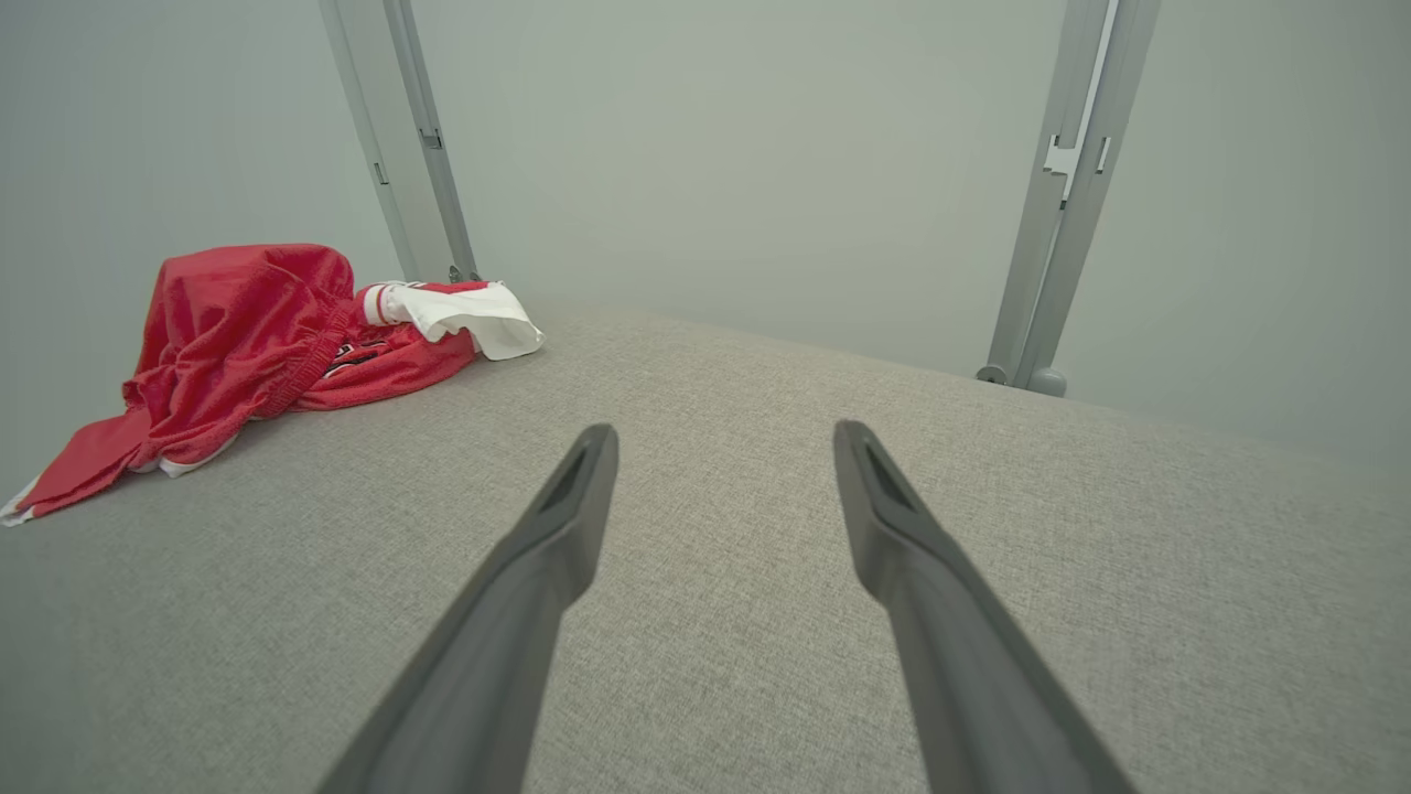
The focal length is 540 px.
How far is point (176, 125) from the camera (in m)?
0.646
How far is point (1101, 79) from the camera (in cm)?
45.4
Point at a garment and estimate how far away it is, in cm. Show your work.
Location: (261, 340)
Edge pixels: (209, 250), (268, 418)
Size in pixels = sqrt((268 - 209)**2 + (418 - 250)**2) = 178 px
Physical size ~ 12.5 cm
Depth = focal length * physical size / size in pixels = 540 * 12.5 / 178 = 37.9 cm
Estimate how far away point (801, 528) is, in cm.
25.2
